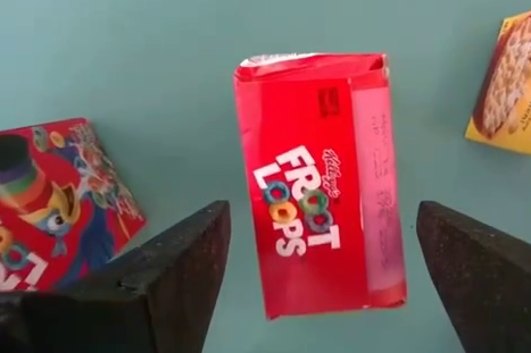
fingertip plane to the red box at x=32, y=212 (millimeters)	33
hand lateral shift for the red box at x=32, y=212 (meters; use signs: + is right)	-0.115
